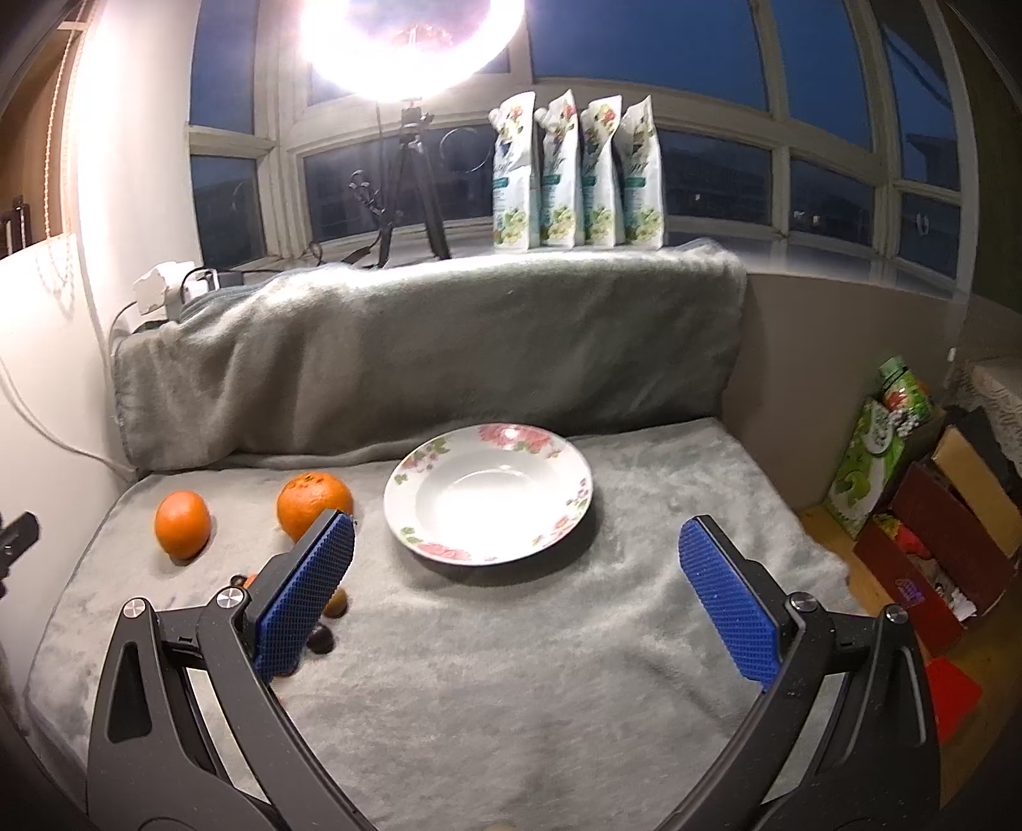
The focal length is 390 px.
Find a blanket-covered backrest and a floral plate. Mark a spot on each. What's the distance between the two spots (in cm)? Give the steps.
Blanket-covered backrest: pixel (415, 346), depth: about 36.8 cm
Floral plate: pixel (561, 521), depth: about 29.7 cm
Offset in the image plane: about 19.7 cm
Depth offset = 36.8 - 29.7 = 7.1 cm
Straight-line distance = sqrt(offset in the image plane^2 + depth offset^2) = sqrt(19.7^2 + 7.1^2) = 20.9 cm
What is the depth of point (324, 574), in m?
0.089
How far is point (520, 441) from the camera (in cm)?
39.3
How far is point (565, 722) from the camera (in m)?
0.170
